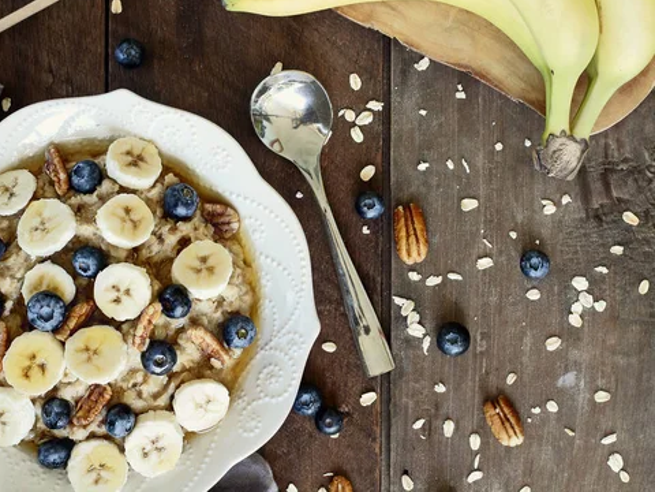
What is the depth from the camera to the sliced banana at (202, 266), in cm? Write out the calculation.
Edges: (171, 270), (233, 270)
True size across the line of sight ≈ 2.9 cm
Size in pixels = 233 - 171 = 62 px
Focal length ≈ 1520 px
Distance from the camera = focal length * true size / size in pixels = 1520 * 2.9 / 62 = 71.1 cm
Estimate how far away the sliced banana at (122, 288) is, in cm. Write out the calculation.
Edges: (122, 262), (122, 321)
True size across the line of sight ≈ 2.7 cm
Size in pixels = 321 - 262 = 59 px
Distance from the camera = focal length * true size / size in pixels = 1520 * 2.7 / 59 = 69.6 cm
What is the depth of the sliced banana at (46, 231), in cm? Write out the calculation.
Edges: (16, 228), (76, 228)
True size across the line of sight ≈ 2.7 cm
Size in pixels = 76 - 16 = 60 px
Distance from the camera = focal length * true size / size in pixels = 1520 * 2.7 / 60 = 68.4 cm
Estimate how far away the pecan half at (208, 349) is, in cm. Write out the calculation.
Edges: (190, 327), (226, 365)
True size across the line of sight ≈ 2.5 cm
Size in pixels = sqrt((226 - 190)^2 + (365 - 327)^2) = 52 px
Distance from the camera = focal length * true size / size in pixels = 1520 * 2.5 / 52 = 73.1 cm
